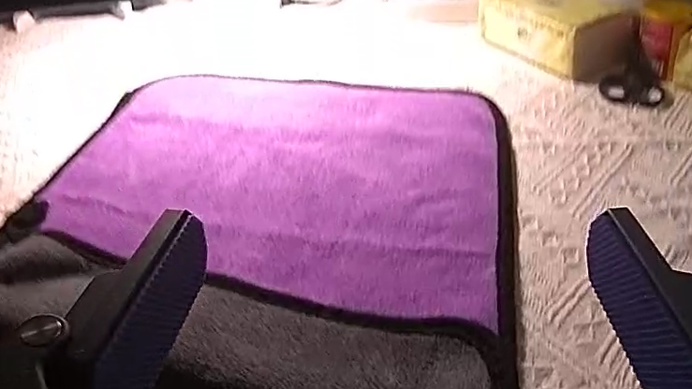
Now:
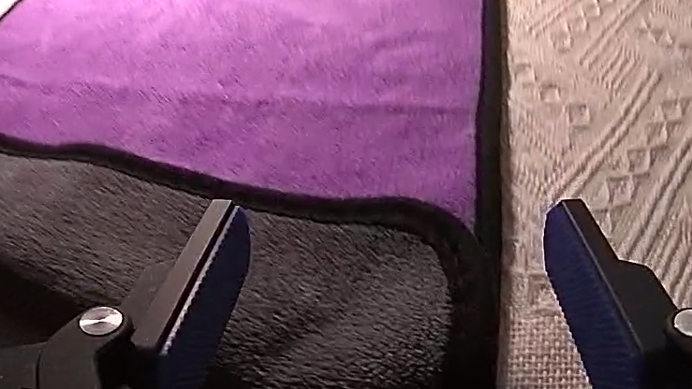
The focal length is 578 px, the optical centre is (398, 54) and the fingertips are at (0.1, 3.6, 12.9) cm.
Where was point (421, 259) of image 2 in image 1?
[468, 355]
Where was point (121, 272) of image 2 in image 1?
[256, 366]
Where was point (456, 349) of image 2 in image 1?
out of view
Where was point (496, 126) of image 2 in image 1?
[510, 264]
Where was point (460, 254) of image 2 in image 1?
[494, 352]
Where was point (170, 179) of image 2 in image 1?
[276, 300]
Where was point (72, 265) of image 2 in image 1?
[220, 363]
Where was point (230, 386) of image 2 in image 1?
out of view
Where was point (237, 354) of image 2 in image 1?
out of view
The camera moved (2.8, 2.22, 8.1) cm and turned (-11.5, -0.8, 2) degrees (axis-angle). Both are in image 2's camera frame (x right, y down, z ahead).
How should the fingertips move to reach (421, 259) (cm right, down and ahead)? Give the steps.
Match in image 1: (468, 355)
Lens distortion: too large to triangulate
Estimated depth ≈ 14.1 cm
Right of the camera ≈ 0.6 cm
Down from the camera ≈ 5.2 cm
Offset = (right, down, depth) − fingertips = (0.6, 5.2, 14.1) − (0.1, 3.6, 12.9) = (0.5, 1.6, 1.2) cm
Between the fingers? no
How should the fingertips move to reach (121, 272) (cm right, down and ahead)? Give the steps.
Match in image 1: (256, 366)
Lens distortion: too large to triangulate
Estimated depth ≈ 14.0 cm
Right of the camera ≈ -7.8 cm
Down from the camera ≈ 6.1 cm
Offset = (right, down, depth) − fingertips = (-7.8, 6.1, 14.0) − (0.1, 3.6, 12.9) = (-7.9, 2.5, 1.1) cm
Between the fingers? no
